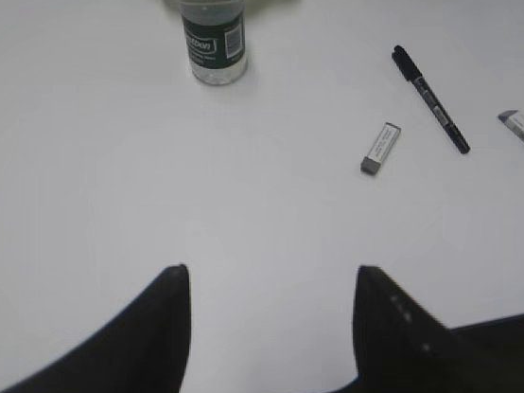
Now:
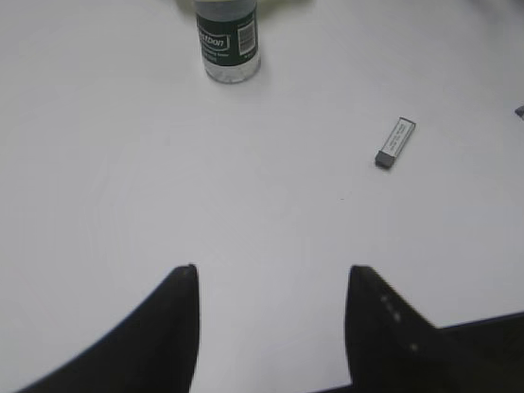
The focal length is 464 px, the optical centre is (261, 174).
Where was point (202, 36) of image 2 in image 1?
[189, 39]
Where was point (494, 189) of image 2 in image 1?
[476, 196]
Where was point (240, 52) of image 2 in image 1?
[227, 55]
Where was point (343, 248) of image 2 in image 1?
[329, 255]
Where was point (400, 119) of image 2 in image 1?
[386, 125]
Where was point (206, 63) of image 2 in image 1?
[193, 65]
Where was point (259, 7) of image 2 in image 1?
[246, 7]
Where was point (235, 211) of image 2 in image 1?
[221, 217]
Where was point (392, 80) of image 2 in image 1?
[378, 83]
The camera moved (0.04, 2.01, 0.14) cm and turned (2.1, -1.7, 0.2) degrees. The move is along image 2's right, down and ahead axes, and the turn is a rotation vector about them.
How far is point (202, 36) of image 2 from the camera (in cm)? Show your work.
Same point in image 1: (189, 39)
Lens distortion: small
Without the rotation = (189, 39) rotated by (-2.1, 1.7, -0.2) degrees = (203, 58)
Shift in y = 58 - 36 = 22 px
Pixels from centre = 58 - 174 = -116 px
Depth = (focal length * move down - pixels from centre * move ahead) / shift = (464 * 2.01 - (-116) * 0.14) / 22 = (932.64 - (-16.24)) / 22 = 948.88 / 22 = 43.1 cm
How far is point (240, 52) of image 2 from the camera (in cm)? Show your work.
Same point in image 1: (227, 55)
Lens distortion: small
Without the rotation = (227, 55) rotated by (-2.1, 1.7, -0.2) degrees = (241, 73)
Shift in y = 73 - 52 = 21 px
Pixels from centre = 73 - 174 = -101 px
Depth = (focal length * move down - pixels from centre * move ahead) / shift = (464 * 2.01 - (-101) * 0.14) / 21 = (932.64 - (-14.14)) / 21 = 946.78 / 21 = 45.1 cm
